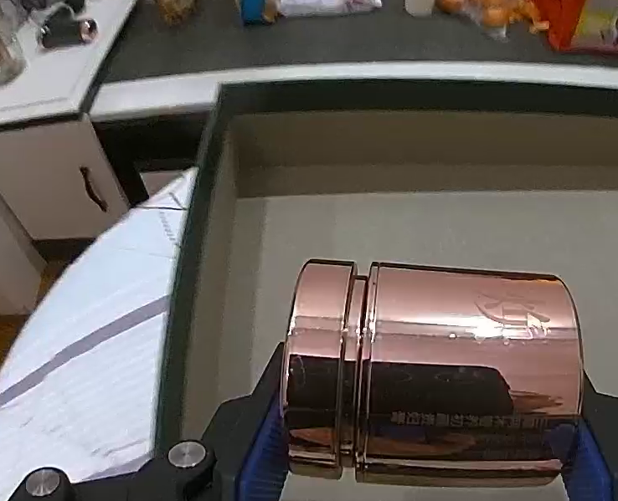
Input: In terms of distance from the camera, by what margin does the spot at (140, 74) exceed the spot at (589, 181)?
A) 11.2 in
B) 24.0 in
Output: B
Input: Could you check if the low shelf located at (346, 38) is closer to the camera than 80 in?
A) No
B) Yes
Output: B
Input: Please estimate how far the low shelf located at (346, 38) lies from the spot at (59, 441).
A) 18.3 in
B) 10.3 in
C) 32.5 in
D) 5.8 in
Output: C
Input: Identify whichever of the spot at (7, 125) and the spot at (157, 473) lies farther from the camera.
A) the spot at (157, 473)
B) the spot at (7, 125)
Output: B
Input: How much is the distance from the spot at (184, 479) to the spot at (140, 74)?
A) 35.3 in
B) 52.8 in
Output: A
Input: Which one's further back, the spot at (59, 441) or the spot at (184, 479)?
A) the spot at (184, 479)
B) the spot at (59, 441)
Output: B
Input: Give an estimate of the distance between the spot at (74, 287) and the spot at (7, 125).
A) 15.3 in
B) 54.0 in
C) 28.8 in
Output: C
